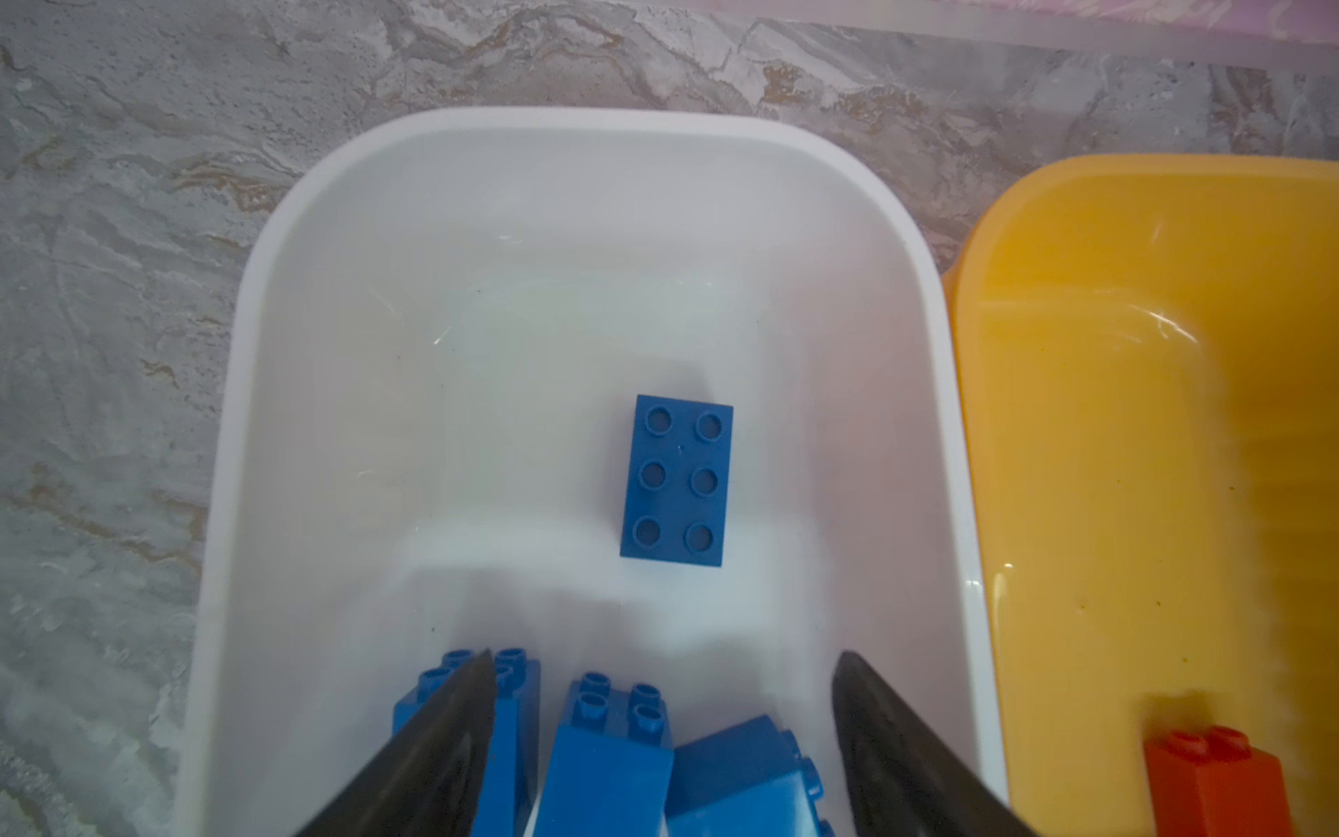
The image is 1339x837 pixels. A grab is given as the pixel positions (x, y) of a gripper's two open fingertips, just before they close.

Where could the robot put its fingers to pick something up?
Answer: [[595, 472], [752, 489]]

